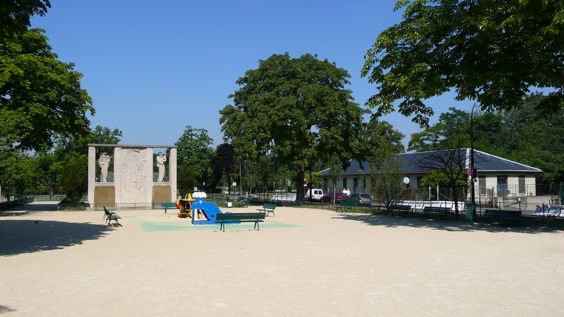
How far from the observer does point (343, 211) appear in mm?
31156

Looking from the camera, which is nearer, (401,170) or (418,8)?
(418,8)

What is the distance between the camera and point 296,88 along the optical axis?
3738cm

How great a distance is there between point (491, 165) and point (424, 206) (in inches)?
699

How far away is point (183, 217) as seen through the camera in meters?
24.6

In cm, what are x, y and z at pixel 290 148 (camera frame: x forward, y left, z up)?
(3472, -73, 85)

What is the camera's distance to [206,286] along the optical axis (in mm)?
7469

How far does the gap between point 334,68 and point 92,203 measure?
25119mm

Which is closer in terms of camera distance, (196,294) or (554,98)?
(196,294)

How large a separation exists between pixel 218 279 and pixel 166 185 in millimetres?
28403

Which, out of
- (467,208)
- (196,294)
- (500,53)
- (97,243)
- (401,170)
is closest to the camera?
(196,294)

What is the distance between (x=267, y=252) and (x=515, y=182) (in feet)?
133

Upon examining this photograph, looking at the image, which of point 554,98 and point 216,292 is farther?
point 554,98

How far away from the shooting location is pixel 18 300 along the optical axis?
637 cm

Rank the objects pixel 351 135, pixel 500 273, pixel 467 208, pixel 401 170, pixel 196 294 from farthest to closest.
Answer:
pixel 351 135 → pixel 401 170 → pixel 467 208 → pixel 500 273 → pixel 196 294

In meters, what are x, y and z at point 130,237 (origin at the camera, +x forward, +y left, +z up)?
(14.88, 5.66, -2.95)

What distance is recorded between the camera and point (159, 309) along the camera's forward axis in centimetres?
601

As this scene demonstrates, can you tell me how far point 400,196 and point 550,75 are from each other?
48.8 feet

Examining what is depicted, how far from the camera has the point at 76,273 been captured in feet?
27.9

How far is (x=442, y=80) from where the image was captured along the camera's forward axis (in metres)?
17.7

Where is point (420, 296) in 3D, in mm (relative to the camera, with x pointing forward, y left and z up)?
(6910, -2403, -2382)

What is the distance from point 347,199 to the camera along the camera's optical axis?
42.9 metres

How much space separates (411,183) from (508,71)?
35.2 metres
